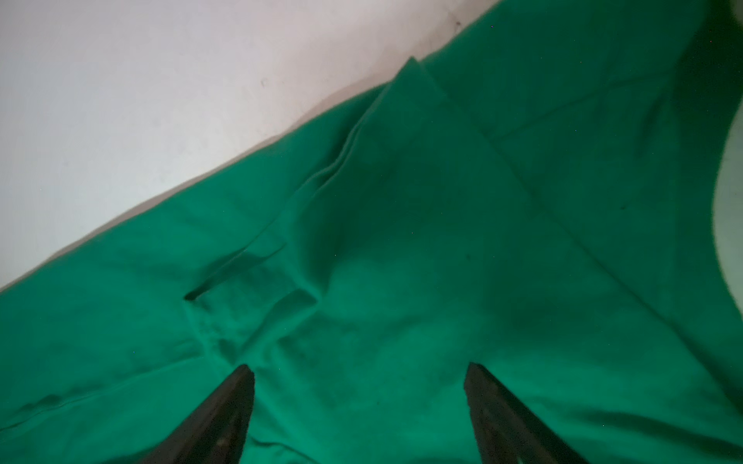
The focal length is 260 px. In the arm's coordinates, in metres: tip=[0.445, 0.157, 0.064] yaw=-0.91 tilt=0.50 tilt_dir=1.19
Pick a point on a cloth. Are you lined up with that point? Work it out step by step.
Cloth: at (481, 218)
Going straight down, the gripper lands at: (375, 333)
Gap right in the picture ≈ 0.050 m
Gap up in the picture ≈ 0.055 m
Picture right, in the arm's axes = (cos(yaw), sin(yaw)) = (cos(-0.91), sin(-0.91)) = (0.614, -0.790)
Picture up, in the arm's axes = (-sin(yaw), cos(yaw)) = (0.790, 0.614)
Move = gap right × picture right + gap up × picture up = 0.050 × (0.614, -0.790) + 0.055 × (0.790, 0.614) = (0.074, -0.006) m
Target = tip + move = (0.445, 0.157) + (0.074, -0.006) = (0.519, 0.151) m
Length of the move = √(0.074² + (-0.006)²) = 0.074 m
Lined up (within 0.02 m)? 0.074 ≥ 0.02, so no
